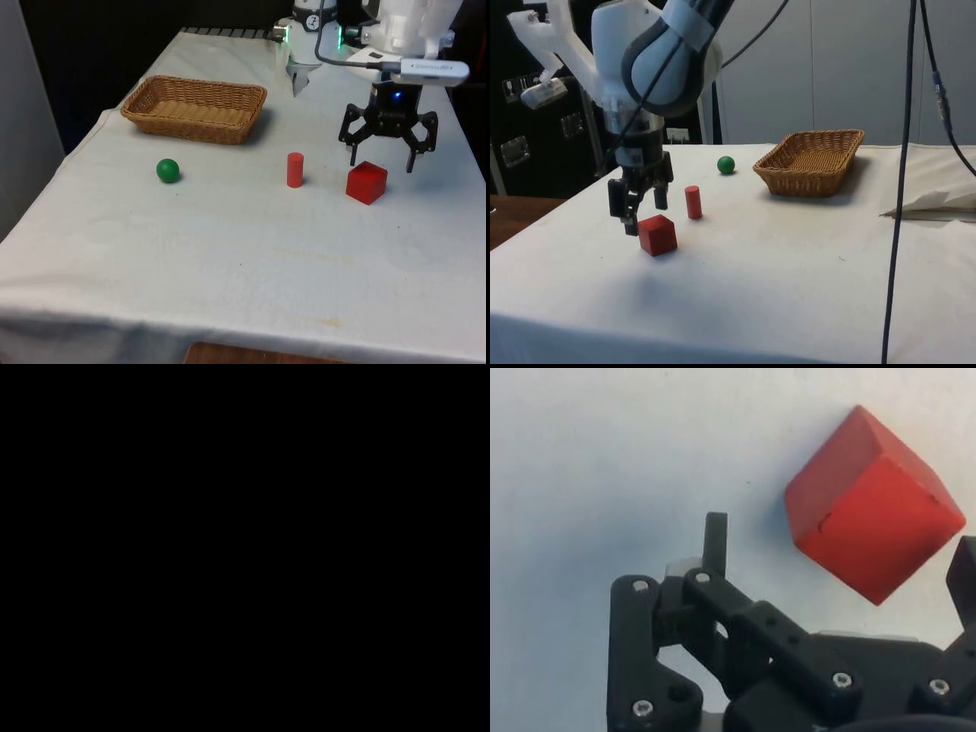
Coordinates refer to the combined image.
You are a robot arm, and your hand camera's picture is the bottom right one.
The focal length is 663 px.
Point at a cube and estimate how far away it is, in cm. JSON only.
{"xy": [871, 502], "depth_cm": 24.8}
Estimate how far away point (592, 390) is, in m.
0.27
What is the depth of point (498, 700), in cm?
36.5
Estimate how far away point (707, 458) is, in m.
0.29
